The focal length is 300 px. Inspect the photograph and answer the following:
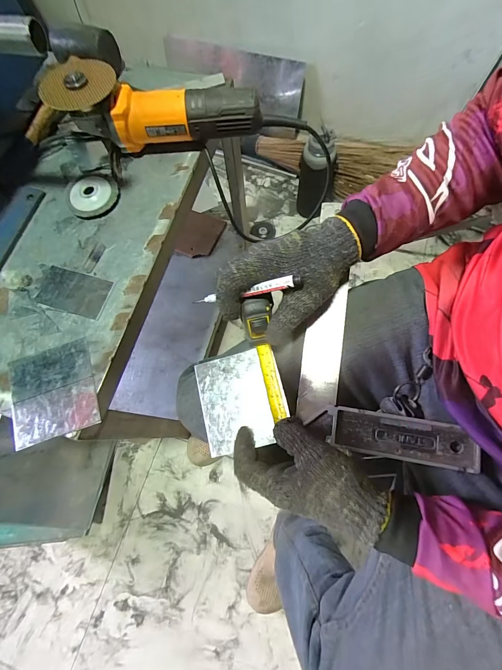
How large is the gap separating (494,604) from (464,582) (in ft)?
0.08

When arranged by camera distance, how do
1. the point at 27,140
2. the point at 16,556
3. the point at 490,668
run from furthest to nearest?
the point at 16,556, the point at 27,140, the point at 490,668

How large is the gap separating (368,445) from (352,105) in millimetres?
1166

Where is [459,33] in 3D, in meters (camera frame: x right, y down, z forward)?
(0.528, -0.764, 0.772)

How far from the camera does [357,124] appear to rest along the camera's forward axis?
1081 millimetres

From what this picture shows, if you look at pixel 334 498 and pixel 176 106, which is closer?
pixel 334 498

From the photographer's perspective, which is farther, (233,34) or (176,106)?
(233,34)

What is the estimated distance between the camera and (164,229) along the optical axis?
429 mm

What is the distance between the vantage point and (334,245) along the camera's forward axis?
1.000 ft

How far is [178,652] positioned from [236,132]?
1059 mm

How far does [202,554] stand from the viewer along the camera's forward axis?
0.76 metres

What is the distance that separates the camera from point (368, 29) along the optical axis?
2.853 feet

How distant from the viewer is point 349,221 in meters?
0.31

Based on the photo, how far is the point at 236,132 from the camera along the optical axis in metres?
0.44

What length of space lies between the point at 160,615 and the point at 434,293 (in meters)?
0.91

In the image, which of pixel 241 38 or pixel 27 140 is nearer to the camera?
pixel 27 140

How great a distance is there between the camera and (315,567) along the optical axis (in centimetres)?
49.2

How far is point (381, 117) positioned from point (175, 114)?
959mm

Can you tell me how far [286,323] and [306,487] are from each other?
0.513ft

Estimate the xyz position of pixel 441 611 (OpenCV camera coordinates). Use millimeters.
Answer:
(188, 272, 301)

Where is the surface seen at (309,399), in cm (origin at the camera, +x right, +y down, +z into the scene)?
(6.8, 7.4, 35.4)

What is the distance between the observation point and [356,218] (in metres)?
0.31

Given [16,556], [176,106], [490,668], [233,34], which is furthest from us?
[233,34]
